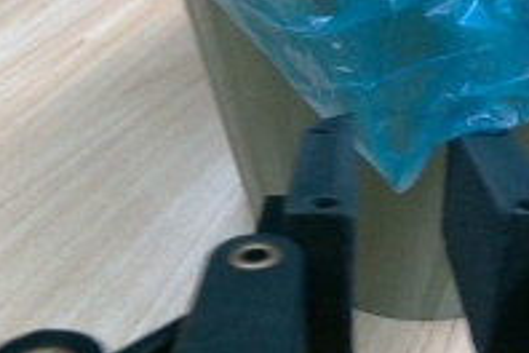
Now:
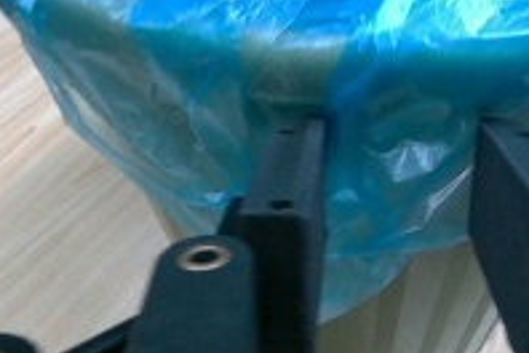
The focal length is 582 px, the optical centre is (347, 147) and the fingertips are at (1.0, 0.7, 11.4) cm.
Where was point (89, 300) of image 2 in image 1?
[137, 207]
